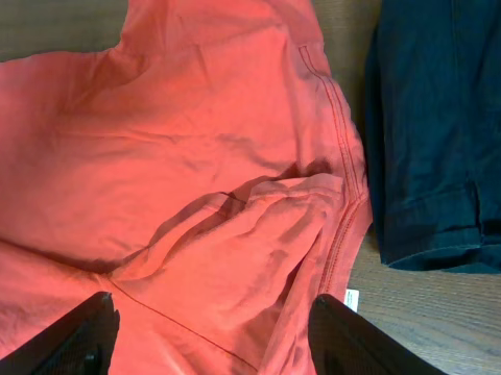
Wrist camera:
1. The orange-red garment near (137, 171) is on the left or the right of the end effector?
left
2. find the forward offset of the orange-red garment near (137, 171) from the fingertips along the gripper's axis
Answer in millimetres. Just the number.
250
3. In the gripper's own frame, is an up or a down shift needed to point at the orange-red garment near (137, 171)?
down
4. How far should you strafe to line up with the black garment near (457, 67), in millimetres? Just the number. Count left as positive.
-170
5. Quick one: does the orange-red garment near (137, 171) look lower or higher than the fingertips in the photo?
higher
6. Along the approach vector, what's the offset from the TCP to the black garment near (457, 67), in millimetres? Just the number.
177
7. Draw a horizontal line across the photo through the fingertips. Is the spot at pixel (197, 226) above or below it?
above
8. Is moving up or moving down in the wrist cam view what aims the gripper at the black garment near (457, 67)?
up
